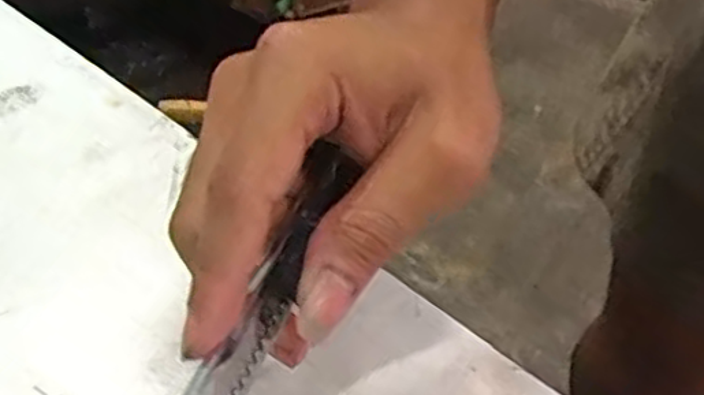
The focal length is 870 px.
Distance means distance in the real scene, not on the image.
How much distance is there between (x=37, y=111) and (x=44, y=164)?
46mm

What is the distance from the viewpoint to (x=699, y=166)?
54.6 centimetres

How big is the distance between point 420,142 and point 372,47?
0.032 m

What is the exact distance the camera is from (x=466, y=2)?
0.964 feet

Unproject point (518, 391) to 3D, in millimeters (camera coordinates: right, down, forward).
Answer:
(55, 65, 294)

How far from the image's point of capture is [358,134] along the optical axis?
25.4 cm

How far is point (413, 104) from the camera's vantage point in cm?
25.6

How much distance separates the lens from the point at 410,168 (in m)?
0.250

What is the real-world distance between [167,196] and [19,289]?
3.06 inches

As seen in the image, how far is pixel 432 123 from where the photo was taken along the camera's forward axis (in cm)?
25.1

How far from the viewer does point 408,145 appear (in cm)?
25.2

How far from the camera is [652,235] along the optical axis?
0.584 metres

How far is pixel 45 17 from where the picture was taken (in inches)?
55.82

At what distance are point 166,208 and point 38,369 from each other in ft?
0.334

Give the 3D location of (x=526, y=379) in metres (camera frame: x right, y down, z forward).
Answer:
(0.058, 0.062, 0.301)

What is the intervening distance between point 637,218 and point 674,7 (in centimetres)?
13.6

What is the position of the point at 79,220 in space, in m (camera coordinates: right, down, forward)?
(-0.111, 0.009, 0.344)
